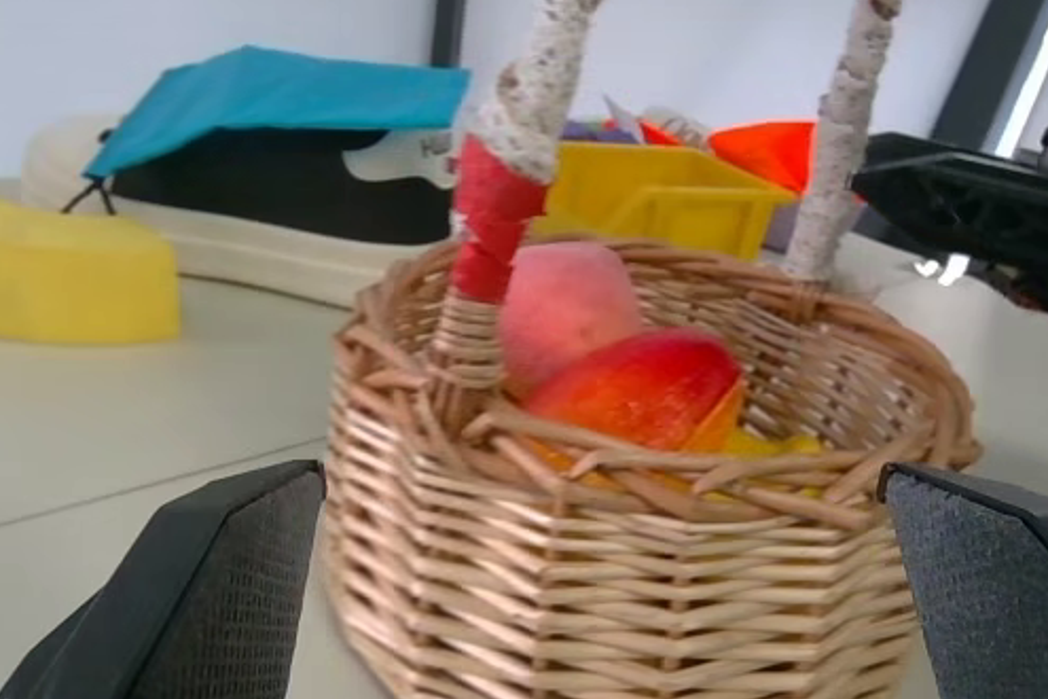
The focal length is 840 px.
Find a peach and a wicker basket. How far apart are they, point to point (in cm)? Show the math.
Peach: pixel (663, 386), depth ~ 23.5 cm
Wicker basket: pixel (644, 619), depth ~ 18.6 cm
Offset across the image ~ 5.5 cm
Depth offset = 23.5 - 18.6 = 4.9 cm
Total distance = sqrt(offset across the image**2 + depth offset**2) = sqrt(5.5**2 + 4.9**2) = 7.4 cm
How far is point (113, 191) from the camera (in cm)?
47.9
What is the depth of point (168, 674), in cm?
6.3
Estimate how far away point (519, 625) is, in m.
0.195
